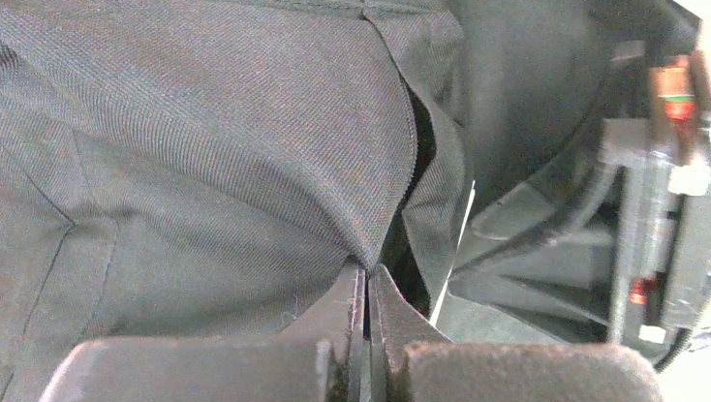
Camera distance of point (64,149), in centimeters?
19 cm.
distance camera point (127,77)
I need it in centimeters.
14 cm from the camera.
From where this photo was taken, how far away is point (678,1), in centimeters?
Depth: 18 cm.
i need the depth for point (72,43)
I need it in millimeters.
The camera is 144 mm from point (72,43).
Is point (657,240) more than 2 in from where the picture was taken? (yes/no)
Yes.
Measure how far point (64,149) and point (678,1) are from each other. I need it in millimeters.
I'd say 283 mm.
